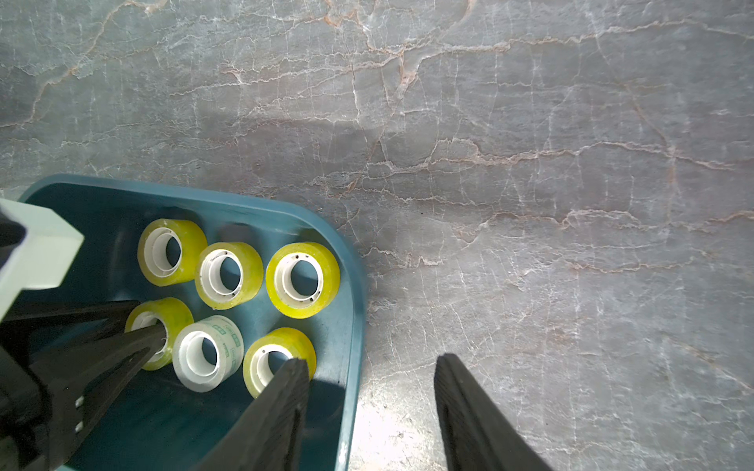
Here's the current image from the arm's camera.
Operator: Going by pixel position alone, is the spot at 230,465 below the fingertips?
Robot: Yes.
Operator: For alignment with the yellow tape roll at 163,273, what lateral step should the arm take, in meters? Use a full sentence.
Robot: The lateral move that lines the hand up with the yellow tape roll at 163,273 is 0.168 m to the left.
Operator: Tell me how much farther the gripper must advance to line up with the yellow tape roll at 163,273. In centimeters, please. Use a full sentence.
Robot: The along-axis distance from the fingertips to the yellow tape roll at 163,273 works out to 11.0 cm.
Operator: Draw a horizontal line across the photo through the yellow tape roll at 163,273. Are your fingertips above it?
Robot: No.
